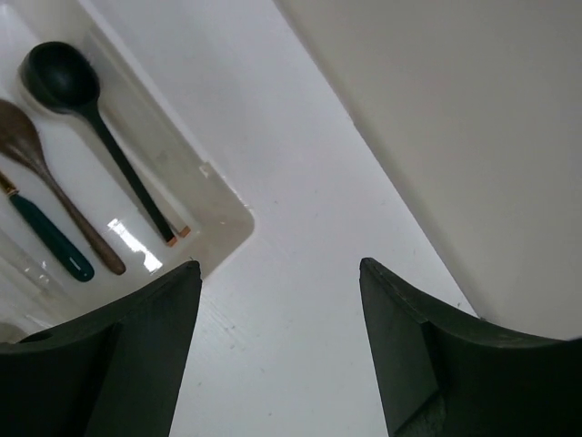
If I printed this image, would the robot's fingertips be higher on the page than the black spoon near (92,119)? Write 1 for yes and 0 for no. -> 0.
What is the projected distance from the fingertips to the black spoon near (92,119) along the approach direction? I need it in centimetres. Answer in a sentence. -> Looking down the gripper's axis, the fingertips are behind the black spoon near (92,119) by 15.1 centimetres.
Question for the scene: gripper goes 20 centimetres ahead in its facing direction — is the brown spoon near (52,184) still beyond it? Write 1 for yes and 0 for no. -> 0
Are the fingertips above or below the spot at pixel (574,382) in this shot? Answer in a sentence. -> In the shot, the fingertips are above the spot at pixel (574,382).
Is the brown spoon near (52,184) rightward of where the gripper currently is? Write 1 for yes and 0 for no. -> 0
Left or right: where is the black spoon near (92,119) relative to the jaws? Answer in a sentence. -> To center on the black spoon near (92,119), the arm must translate left.
